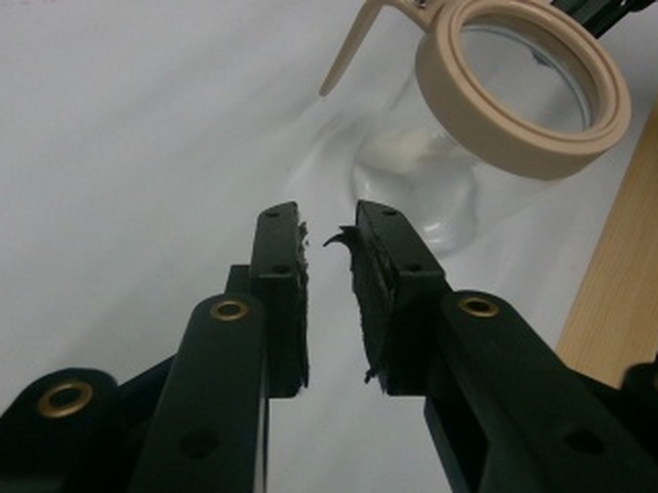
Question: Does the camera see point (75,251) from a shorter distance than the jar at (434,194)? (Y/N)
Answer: Y

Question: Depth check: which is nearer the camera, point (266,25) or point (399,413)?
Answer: point (399,413)

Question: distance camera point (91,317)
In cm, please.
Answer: 17.1 centimeters

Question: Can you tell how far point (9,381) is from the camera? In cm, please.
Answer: 15.3 centimeters

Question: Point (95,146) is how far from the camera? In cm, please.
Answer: 20.2 centimeters

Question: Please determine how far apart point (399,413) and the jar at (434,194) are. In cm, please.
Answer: 10.4 centimeters

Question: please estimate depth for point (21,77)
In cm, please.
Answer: 20.4 centimeters

